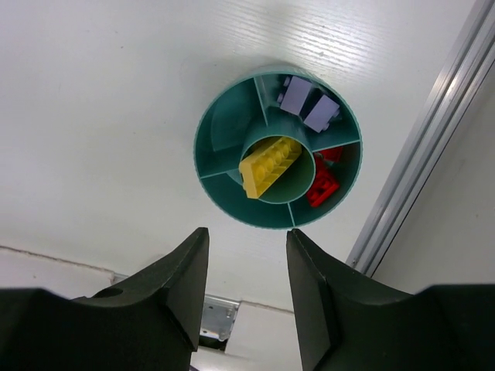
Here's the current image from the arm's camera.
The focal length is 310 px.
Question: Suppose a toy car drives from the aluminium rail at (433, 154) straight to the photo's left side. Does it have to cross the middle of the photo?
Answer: Yes

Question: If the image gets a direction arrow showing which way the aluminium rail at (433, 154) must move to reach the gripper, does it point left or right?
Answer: Left

